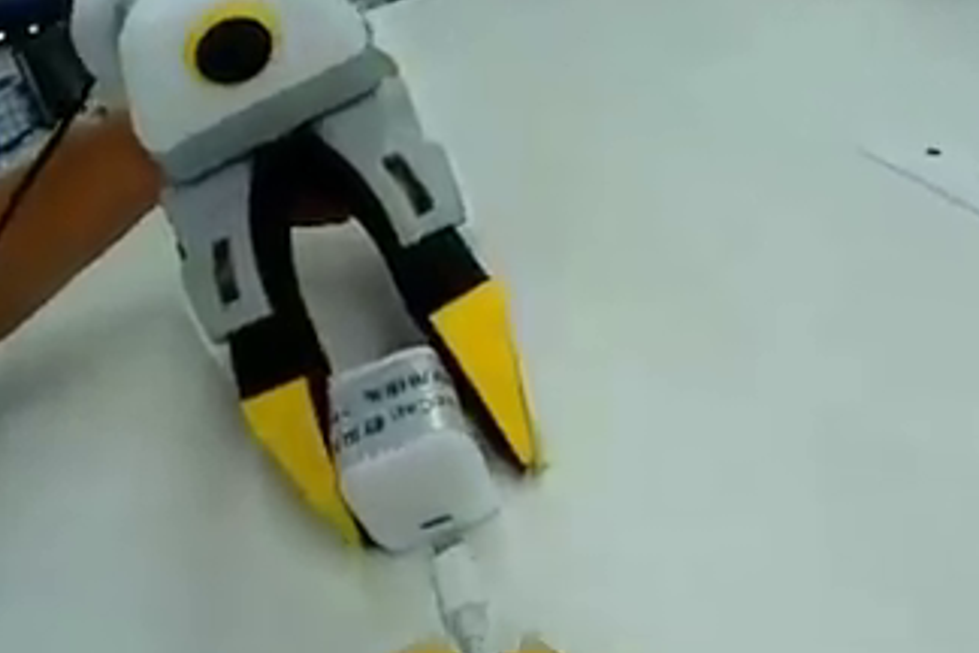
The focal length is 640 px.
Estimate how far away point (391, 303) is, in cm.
25.8
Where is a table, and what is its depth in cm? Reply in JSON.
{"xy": [862, 482], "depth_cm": 13.1}
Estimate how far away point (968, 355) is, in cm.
14.6
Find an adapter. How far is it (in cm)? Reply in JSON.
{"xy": [403, 436], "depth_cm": 14.2}
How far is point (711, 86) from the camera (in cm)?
36.1
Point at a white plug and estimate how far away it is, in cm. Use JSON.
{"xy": [463, 597], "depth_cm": 13.6}
